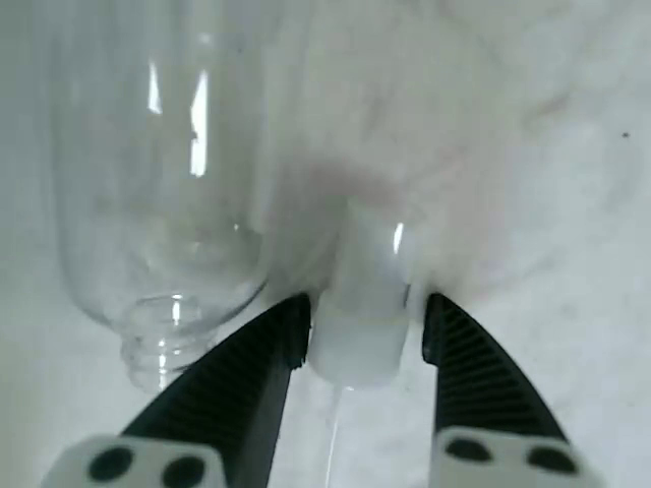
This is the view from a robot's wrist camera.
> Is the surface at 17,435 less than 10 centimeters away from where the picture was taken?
no
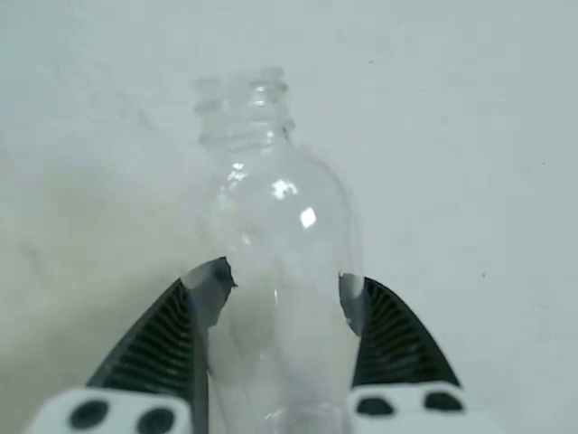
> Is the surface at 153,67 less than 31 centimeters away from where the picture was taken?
yes
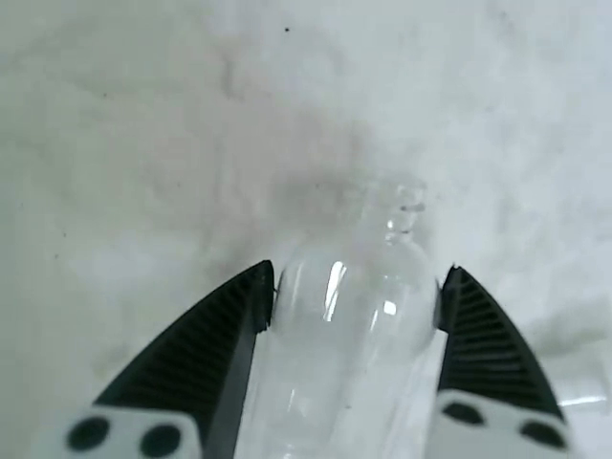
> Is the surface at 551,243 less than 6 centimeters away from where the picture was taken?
no
